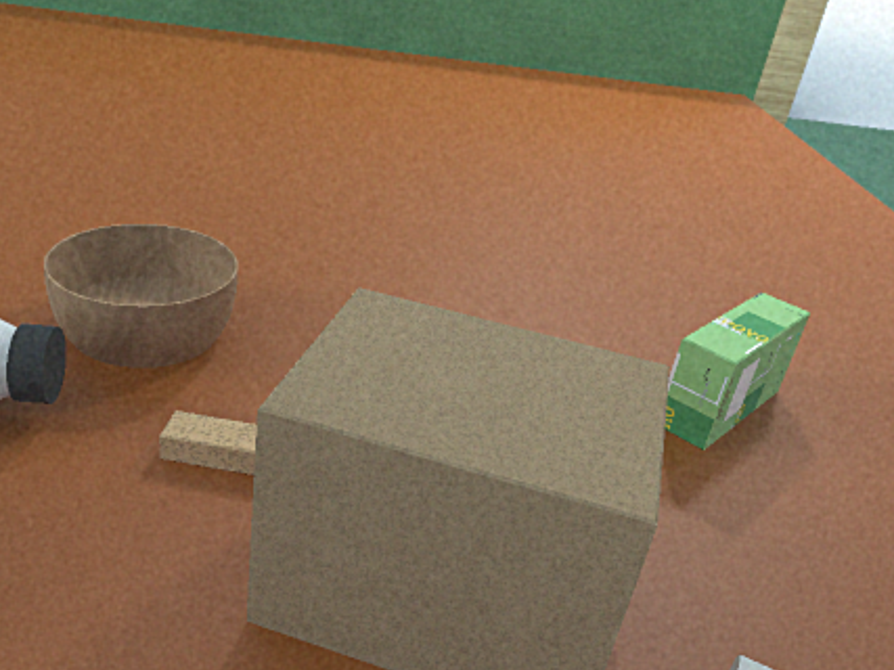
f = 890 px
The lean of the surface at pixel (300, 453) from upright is 0 deg.
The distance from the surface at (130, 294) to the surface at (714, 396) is 27.2 cm.
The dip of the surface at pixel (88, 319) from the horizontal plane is 86 deg.
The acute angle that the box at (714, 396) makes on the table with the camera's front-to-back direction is 36 deg.
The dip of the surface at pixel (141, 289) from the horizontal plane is 0 deg.
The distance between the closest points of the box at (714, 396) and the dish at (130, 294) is 19.7 cm.
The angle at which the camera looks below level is 29 deg.
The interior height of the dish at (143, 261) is 2.7 cm.
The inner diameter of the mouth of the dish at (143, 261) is 8.2 cm.
